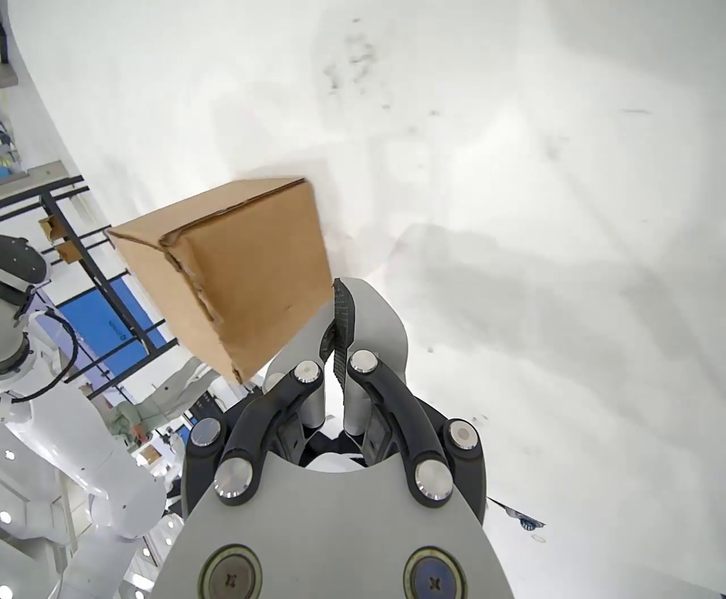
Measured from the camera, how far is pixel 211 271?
0.11m

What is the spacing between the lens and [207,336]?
0.14m

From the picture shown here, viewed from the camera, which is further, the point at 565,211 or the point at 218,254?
the point at 218,254

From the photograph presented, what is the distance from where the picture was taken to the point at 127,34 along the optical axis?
173 mm

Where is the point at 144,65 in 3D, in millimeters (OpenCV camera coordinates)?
(-137, -165, 180)

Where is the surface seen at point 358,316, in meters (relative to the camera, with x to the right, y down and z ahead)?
(0.006, 0.008, 0.105)

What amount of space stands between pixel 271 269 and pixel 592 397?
0.524 ft

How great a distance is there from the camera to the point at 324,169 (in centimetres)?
13.7

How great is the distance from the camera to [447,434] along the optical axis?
69 mm

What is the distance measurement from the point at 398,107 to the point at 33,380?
1.643 ft

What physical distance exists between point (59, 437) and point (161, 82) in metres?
0.49

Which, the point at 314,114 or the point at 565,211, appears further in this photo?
the point at 314,114

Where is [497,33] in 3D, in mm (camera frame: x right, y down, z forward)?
(45, -76, 69)

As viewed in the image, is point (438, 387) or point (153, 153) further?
point (153, 153)

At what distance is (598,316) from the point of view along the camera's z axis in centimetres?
9.2

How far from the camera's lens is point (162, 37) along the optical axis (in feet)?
0.50

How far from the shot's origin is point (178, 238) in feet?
0.34

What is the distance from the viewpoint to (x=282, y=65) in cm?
11.8

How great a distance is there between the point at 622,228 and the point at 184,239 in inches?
5.90

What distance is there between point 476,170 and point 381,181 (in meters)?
0.04

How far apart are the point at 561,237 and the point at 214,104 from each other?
0.20m

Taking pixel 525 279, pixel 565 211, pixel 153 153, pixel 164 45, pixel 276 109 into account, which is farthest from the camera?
pixel 153 153

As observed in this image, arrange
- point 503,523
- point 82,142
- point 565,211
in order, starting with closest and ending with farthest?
1. point 565,211
2. point 503,523
3. point 82,142
